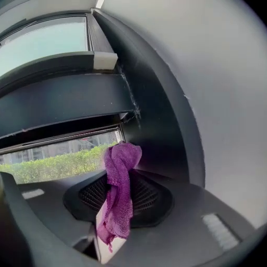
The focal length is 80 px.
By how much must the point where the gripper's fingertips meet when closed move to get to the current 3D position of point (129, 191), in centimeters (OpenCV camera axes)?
(2.0, 2.9, -1.4)

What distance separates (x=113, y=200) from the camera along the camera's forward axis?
0.269ft

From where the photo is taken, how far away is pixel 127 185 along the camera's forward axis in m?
0.09

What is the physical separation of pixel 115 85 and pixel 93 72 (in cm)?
3.6

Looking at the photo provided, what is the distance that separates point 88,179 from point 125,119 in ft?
0.33

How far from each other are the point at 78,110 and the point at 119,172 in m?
0.09

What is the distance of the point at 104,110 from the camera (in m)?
0.08

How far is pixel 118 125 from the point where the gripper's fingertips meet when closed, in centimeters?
7.7

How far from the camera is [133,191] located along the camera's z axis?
92 mm

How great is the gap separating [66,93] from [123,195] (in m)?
0.14

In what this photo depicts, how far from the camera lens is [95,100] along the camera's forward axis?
0.07 metres

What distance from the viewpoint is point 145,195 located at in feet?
0.23

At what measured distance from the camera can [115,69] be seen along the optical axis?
0.304 ft

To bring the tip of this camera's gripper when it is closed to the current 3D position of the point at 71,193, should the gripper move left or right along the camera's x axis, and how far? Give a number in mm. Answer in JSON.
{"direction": "left", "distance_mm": 19}

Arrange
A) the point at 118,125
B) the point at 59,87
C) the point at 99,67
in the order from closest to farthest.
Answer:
the point at 59,87
the point at 99,67
the point at 118,125

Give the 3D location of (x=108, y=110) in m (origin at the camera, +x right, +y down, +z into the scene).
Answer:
(-0.028, -0.025, 0.081)

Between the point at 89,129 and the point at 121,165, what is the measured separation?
77mm

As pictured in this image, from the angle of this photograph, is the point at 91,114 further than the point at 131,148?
No

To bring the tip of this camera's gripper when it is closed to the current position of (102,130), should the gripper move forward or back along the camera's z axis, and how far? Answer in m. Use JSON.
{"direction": "forward", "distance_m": 0.041}

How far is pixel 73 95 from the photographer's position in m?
0.06

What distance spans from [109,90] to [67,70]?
0.07 meters

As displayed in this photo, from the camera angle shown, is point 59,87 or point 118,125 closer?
point 59,87

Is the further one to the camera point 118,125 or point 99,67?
point 118,125

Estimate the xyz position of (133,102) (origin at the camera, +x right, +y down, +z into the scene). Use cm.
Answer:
(0.1, -4.0, 9.7)

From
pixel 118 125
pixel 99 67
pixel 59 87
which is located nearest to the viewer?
pixel 59 87

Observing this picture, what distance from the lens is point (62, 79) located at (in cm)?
5.7

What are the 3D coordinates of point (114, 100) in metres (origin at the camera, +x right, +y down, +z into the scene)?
(-0.022, -0.040, 0.086)
